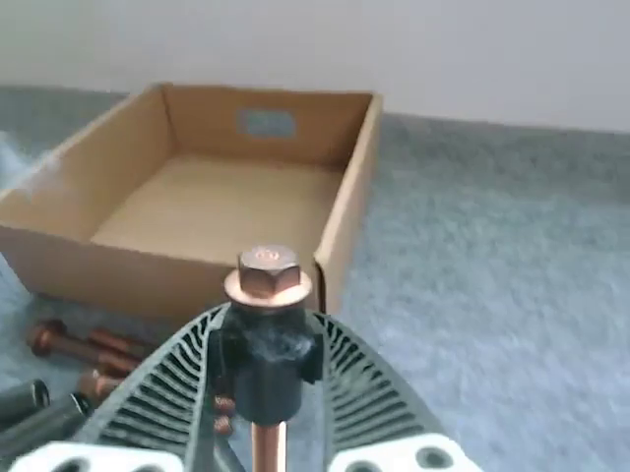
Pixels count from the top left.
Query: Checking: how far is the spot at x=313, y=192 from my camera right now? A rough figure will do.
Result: Roughly 13 inches.
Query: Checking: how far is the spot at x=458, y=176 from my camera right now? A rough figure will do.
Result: Roughly 13 inches.
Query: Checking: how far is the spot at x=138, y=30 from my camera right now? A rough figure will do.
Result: Roughly 18 inches.
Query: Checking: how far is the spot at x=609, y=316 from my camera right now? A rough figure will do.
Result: Roughly 9 inches.
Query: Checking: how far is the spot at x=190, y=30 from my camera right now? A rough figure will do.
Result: Roughly 18 inches.
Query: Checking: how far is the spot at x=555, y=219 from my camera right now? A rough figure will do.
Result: Roughly 12 inches.
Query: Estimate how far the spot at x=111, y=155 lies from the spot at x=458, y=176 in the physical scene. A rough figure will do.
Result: My estimate is 10 inches.
